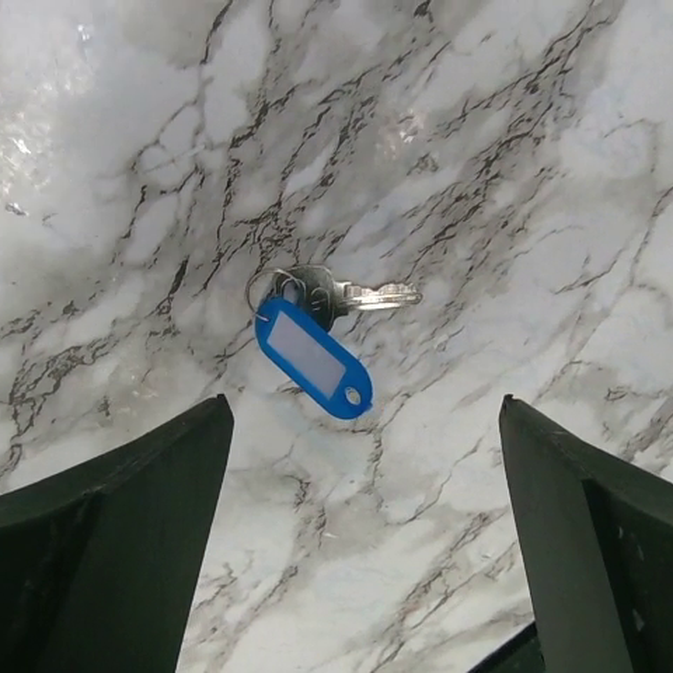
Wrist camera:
Actual length of the blue tag, please.
Approx. 4.9 cm.
depth of the blue tag
Approx. 17.4 cm.
